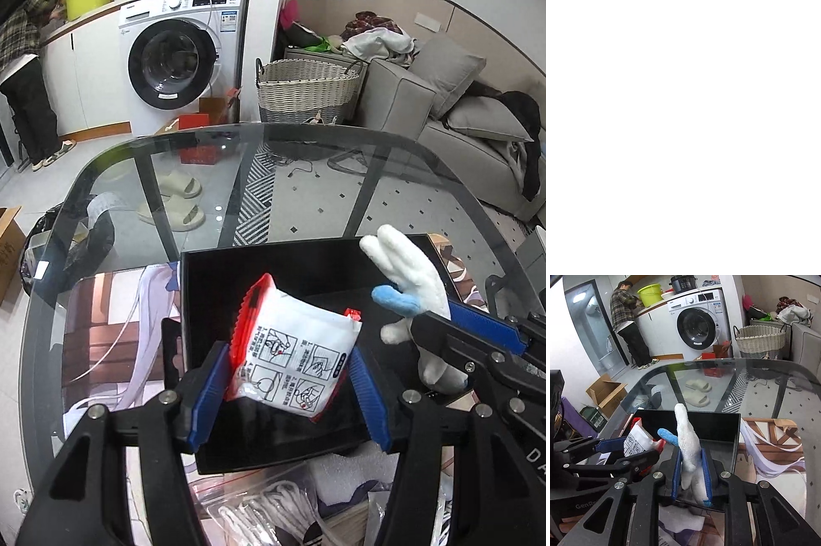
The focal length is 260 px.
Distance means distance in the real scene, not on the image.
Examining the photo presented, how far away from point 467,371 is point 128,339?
0.224 metres

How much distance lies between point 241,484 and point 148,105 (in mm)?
1441

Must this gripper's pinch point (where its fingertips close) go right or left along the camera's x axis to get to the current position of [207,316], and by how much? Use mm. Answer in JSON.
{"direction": "left", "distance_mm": 49}

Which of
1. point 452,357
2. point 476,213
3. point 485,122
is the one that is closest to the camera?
point 452,357

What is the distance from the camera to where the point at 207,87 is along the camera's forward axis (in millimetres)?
936

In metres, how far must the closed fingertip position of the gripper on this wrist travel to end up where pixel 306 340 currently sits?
0.028

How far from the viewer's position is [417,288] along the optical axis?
4.43 inches

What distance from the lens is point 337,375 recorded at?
104 mm

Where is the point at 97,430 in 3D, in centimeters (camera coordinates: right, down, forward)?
(-5.4, 4.6, 5.3)

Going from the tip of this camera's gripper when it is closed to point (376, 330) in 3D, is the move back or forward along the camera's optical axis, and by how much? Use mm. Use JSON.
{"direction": "forward", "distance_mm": 69}

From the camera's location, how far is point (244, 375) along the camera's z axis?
0.103 meters

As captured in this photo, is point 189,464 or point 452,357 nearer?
point 452,357

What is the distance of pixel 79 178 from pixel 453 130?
137.7 cm

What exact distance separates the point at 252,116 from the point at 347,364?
1309 mm

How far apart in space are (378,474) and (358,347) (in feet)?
0.348

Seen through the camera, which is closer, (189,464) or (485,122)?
(189,464)

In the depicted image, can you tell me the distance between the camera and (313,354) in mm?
103

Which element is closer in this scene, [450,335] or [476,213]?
[450,335]

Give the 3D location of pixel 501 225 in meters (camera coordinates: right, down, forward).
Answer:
(1.365, -0.303, 1.085)

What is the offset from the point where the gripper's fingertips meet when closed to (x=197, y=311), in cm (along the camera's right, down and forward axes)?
(-5.1, -1.6, 1.1)

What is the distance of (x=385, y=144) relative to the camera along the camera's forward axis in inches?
17.51

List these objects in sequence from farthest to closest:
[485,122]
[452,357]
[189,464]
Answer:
1. [485,122]
2. [189,464]
3. [452,357]

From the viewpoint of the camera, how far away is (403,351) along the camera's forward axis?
188 mm

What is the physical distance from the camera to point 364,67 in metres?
0.944

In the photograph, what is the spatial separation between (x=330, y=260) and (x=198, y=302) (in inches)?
3.57

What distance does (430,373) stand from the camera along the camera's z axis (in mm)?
111

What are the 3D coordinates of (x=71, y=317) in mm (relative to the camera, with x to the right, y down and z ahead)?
(-188, 40, 183)
